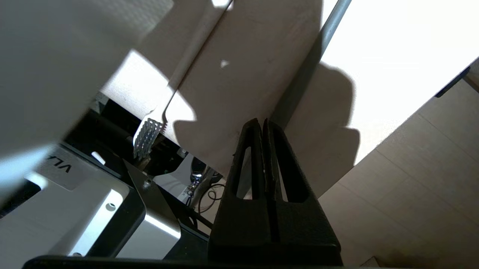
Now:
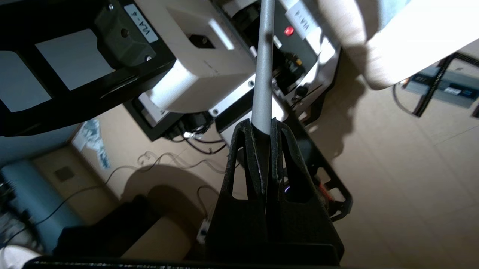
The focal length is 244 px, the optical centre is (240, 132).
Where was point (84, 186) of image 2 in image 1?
out of view
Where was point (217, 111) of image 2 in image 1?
[81, 253]
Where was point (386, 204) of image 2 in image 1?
[339, 204]
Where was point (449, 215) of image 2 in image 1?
[394, 193]
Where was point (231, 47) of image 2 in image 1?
[44, 186]
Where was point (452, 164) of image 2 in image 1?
[380, 148]
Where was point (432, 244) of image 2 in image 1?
[389, 223]
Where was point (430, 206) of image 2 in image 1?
[376, 192]
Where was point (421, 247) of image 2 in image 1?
[381, 230]
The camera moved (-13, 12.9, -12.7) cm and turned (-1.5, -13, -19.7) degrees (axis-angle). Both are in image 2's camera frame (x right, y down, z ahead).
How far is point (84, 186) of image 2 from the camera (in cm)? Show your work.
Same point in image 1: out of view, so can't triangulate
Depth ≈ 148.7 cm
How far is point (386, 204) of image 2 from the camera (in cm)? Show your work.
Same point in image 1: (339, 204)
Lens distortion: small
Corrected for the turn = (339, 204) rotated by (1.5, 13, 19.7) degrees = (374, 247)
Shift in y = 247 - 204 = 43 px
Pixels from centre = 247 - 132 = 115 px
Depth = (focal length · move down - pixels from centre · move ahead) / shift = (244 · 12.9 - 115 · (-12.7)) / 43 = (3147.6 - (-1460.5)) / 43 = 4608.1 / 43 = 107.2 cm
